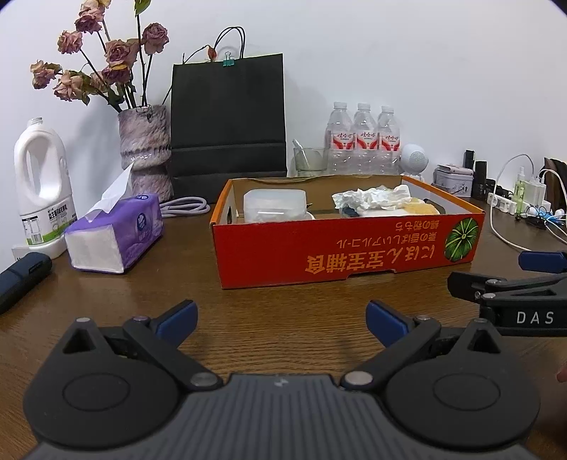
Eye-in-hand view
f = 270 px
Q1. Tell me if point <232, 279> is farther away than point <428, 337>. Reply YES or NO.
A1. YES

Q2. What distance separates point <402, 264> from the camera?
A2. ~27.9 centimetres

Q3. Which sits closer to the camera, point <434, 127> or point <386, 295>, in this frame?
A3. point <386, 295>

